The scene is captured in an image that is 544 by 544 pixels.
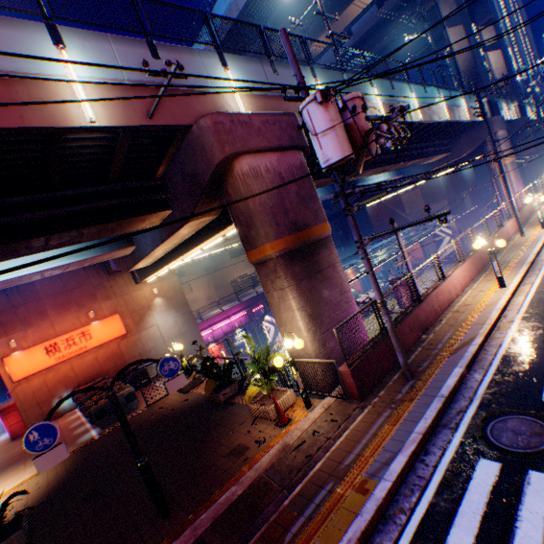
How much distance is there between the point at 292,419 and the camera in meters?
8.58

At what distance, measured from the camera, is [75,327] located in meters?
20.6

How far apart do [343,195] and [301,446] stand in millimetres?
6467

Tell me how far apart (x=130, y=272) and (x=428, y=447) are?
2237cm

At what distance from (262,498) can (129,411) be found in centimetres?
1085

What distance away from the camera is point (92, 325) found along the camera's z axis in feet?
68.9

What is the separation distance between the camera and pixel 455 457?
582cm

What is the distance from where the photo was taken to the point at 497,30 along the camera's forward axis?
3894 cm

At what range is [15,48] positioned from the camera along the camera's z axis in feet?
23.4

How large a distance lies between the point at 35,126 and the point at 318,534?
1007cm

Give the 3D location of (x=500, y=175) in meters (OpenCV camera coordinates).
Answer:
(13.58, -5.73, 18.31)

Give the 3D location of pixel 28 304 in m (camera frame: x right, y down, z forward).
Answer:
(-15.27, 2.07, 19.33)

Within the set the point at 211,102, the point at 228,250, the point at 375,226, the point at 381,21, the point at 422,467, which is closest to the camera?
the point at 422,467

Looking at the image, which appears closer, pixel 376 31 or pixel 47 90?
pixel 47 90

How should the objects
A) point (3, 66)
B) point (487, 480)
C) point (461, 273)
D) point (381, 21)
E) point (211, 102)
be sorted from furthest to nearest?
point (381, 21)
point (461, 273)
point (211, 102)
point (3, 66)
point (487, 480)

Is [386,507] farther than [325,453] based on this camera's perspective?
No

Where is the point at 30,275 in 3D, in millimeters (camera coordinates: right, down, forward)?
(-10913, 194, 13958)

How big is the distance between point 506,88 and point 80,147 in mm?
49613

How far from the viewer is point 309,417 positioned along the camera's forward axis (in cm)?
823

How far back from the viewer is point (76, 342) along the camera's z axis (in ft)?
66.4

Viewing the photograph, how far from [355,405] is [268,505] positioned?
133 inches

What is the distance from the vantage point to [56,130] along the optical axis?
7432mm

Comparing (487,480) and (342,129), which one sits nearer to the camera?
(487,480)
